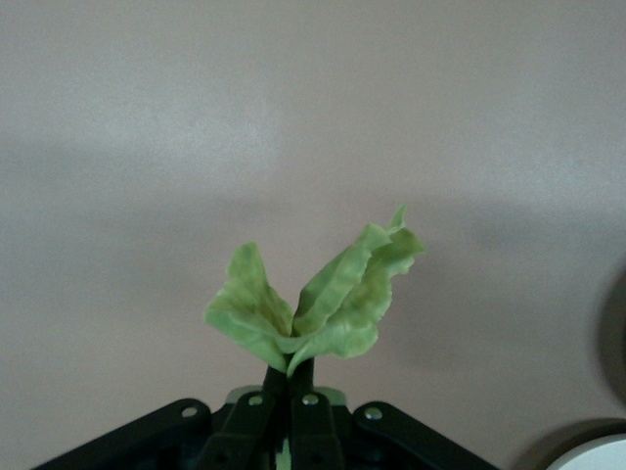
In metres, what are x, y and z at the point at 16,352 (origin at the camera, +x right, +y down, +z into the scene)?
(-0.290, 0.109, 0.363)

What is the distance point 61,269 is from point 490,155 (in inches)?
15.36

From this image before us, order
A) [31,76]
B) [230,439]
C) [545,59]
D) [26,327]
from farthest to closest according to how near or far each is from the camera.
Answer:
1. [26,327]
2. [31,76]
3. [545,59]
4. [230,439]

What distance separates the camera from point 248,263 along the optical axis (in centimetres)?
15.0

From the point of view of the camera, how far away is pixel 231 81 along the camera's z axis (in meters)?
0.308

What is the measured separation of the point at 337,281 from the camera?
0.142m

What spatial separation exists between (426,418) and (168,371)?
0.807ft

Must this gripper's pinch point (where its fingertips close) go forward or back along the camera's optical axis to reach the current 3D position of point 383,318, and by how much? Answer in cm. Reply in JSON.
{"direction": "forward", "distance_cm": 17.1}

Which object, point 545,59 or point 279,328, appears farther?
point 545,59

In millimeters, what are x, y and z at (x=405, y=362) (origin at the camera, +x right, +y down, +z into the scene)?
(81, 112, 341)

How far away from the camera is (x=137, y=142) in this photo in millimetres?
321

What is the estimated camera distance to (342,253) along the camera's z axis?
14.9cm

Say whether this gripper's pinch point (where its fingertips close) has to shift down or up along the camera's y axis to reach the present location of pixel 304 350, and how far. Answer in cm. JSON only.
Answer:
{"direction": "up", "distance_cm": 2.2}

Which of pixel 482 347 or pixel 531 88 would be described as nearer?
pixel 531 88

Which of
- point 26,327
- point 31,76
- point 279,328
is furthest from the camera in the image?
point 26,327

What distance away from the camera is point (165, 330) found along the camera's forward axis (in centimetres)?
35.0

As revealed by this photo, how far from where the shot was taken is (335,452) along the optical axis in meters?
0.087

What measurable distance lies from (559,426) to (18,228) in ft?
1.723

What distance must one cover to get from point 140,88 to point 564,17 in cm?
33.9

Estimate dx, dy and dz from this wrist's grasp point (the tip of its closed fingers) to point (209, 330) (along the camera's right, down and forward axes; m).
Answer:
(-0.087, 0.021, 0.183)

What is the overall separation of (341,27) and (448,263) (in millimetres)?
211

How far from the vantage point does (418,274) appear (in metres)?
0.327

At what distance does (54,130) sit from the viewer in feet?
1.060

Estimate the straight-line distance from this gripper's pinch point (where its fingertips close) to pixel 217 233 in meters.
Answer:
0.195

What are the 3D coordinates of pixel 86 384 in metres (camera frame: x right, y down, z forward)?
(-0.223, 0.141, 0.365)

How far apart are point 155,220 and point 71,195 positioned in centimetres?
7.8
